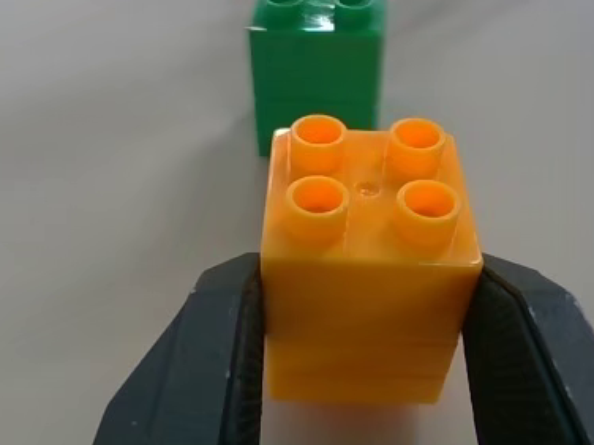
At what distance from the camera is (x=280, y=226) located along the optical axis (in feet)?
0.304

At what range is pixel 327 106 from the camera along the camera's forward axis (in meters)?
0.160

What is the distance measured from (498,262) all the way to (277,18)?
8.3cm

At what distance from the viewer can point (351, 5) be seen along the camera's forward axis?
0.151 meters

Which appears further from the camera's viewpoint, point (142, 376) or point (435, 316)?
point (435, 316)

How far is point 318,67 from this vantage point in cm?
14.9

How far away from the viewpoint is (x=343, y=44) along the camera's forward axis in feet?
0.473

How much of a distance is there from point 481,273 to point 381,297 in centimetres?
1.5

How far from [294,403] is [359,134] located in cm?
4.8

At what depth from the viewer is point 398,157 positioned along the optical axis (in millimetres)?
97

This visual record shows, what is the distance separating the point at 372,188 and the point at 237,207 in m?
0.062

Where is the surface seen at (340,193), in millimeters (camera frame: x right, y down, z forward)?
(6, -4, 90)

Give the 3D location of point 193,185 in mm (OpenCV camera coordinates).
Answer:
(-26, -10, 162)

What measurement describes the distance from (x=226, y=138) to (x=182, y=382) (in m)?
0.116

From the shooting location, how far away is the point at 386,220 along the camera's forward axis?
9.3 cm

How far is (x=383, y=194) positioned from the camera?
0.318 feet

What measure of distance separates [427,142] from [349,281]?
2.8 centimetres

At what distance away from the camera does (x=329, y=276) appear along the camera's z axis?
90 mm

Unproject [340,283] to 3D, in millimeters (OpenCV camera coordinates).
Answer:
(6, 9, 91)
